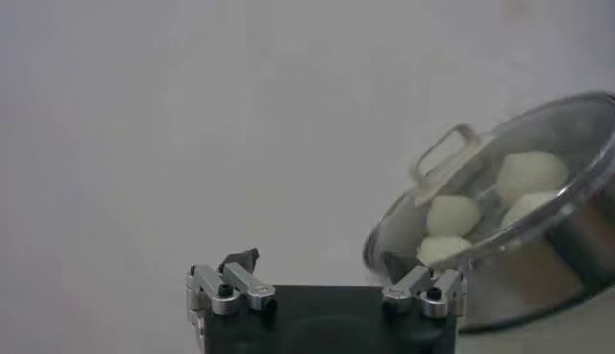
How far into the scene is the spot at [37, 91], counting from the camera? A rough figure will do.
roughly 550 mm

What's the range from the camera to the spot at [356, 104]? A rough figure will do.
roughly 540 mm

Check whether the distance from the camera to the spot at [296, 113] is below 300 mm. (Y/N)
N

